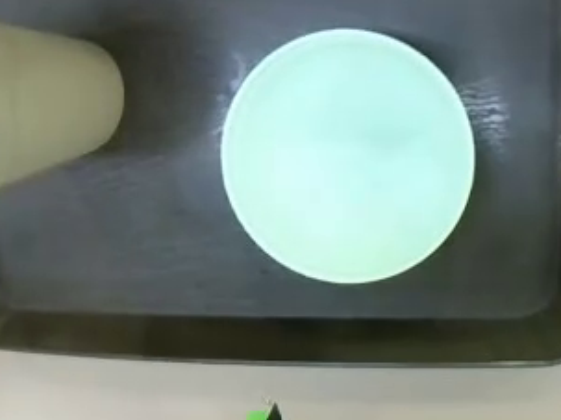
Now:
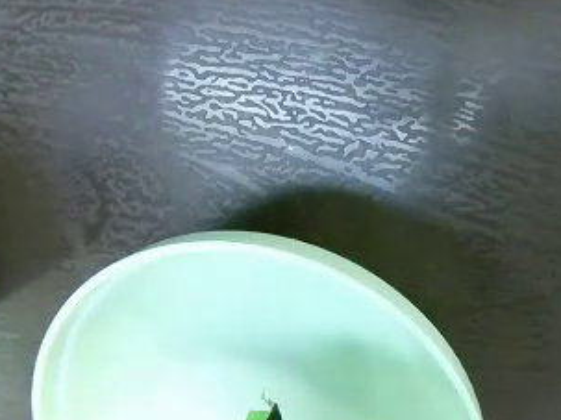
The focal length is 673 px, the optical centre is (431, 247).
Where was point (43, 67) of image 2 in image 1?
out of view
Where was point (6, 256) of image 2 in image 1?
[173, 115]
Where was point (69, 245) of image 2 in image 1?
[217, 98]
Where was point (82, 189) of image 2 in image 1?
[224, 63]
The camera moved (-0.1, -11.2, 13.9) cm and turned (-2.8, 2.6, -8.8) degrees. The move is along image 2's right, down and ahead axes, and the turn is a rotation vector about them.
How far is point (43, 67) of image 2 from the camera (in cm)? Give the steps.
Same point in image 1: out of view, so can't triangulate
Depth ~ 17.3 cm
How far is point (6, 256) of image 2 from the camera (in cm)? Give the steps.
Same point in image 1: (173, 115)
Lens distortion: too large to triangulate
Depth ~ 19.1 cm
